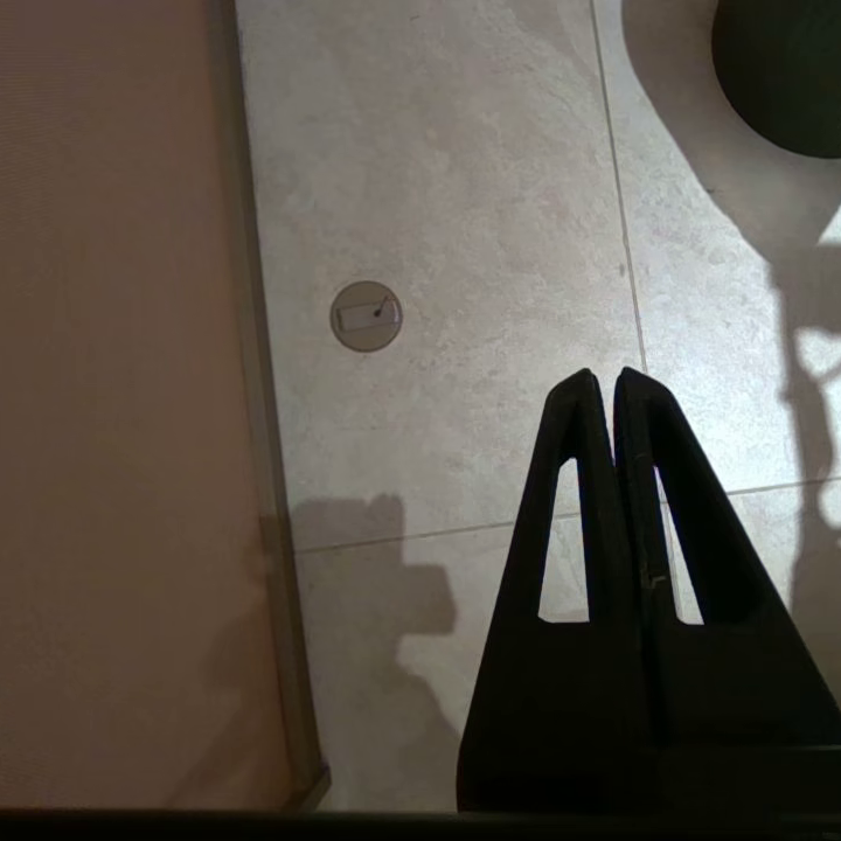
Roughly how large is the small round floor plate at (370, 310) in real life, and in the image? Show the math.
Actual size ~ 5.8 cm
Opposite edges: (340, 341), (391, 291)
Apparent size = sqrt((391 - 340)**2 + (341 - 291)**2) = 71 px
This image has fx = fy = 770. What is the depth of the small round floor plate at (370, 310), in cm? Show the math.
Depth = focal length * actual size / apparent size = 770 * 5.8 / 71 = 62.9 cm
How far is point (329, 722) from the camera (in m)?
0.608
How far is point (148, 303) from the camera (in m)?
0.435
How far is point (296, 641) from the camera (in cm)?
58.6
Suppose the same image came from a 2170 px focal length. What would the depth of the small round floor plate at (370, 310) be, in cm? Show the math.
Depth = focal length * actual size / apparent size = 2170 * 5.8 / 71 = 177.3 cm
